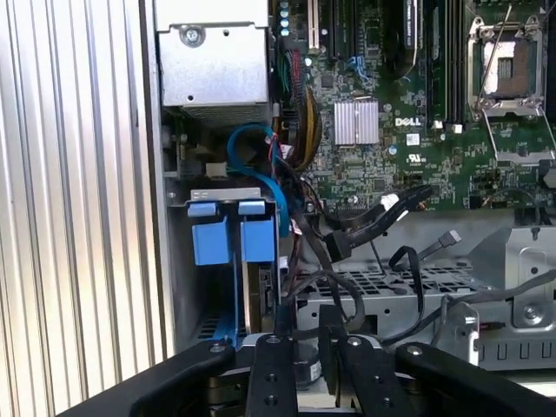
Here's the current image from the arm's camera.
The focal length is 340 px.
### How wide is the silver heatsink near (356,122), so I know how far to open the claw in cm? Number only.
4.3

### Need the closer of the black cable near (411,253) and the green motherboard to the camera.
black cable

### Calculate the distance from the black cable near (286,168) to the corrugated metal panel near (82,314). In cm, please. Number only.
29.5

